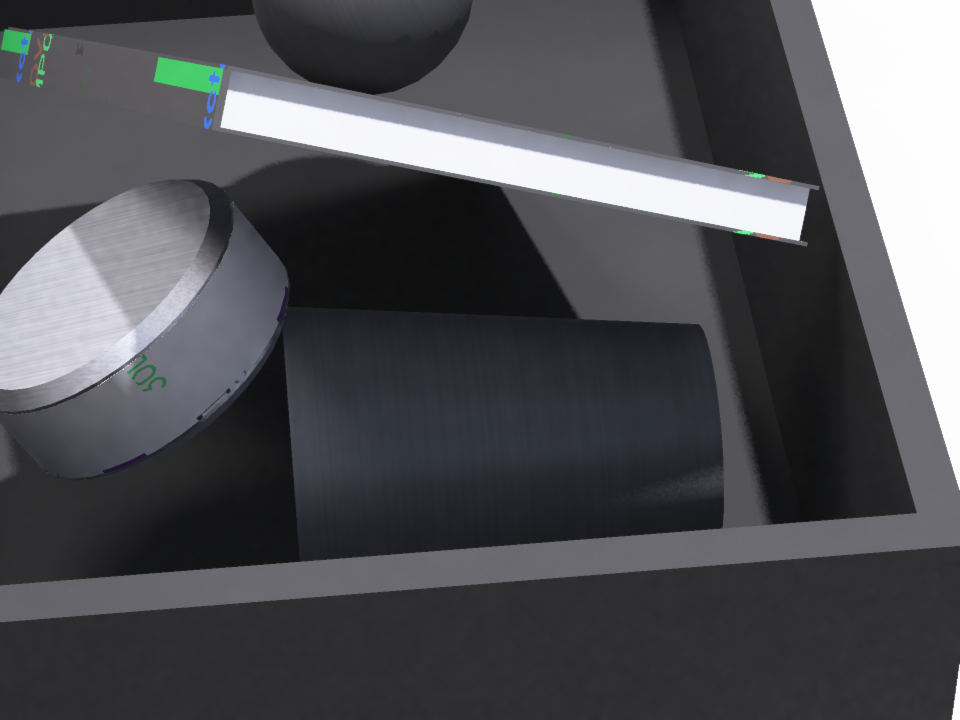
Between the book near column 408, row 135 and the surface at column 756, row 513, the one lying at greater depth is the surface at column 756, row 513.
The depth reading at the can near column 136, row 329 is 78 cm.
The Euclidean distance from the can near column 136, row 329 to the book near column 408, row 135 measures 9 cm.
